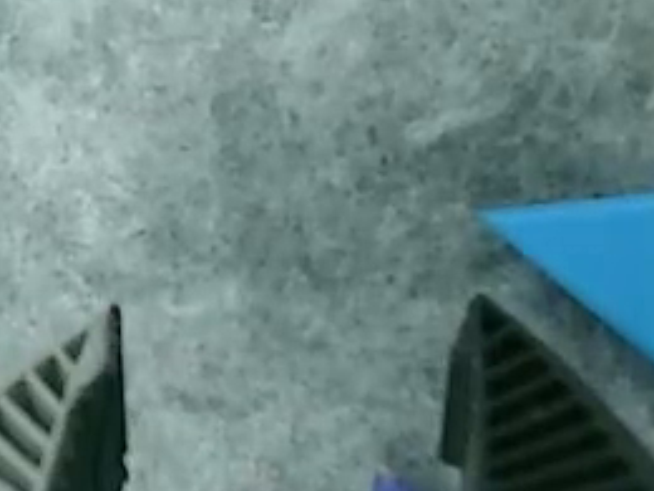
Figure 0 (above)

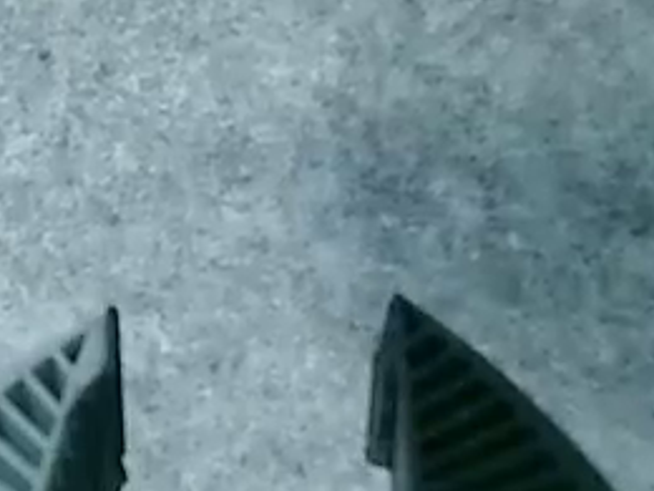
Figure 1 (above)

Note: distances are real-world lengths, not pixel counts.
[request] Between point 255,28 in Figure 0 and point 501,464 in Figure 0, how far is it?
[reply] 7.6 centimetres.
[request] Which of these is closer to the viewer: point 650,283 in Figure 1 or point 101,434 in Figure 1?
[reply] Point 101,434 in Figure 1.
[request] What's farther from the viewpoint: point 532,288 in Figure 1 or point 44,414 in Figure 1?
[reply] Point 532,288 in Figure 1.
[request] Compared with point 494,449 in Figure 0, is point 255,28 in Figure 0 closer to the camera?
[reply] No.
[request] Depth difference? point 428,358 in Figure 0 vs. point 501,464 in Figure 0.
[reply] 5.2 centimetres.
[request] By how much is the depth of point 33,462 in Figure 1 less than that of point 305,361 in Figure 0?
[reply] 5.6 centimetres.
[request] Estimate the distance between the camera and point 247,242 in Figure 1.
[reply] 15.4 centimetres.
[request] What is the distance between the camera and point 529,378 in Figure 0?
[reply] 11.8 centimetres.
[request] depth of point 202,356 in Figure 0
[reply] 15.8 centimetres.
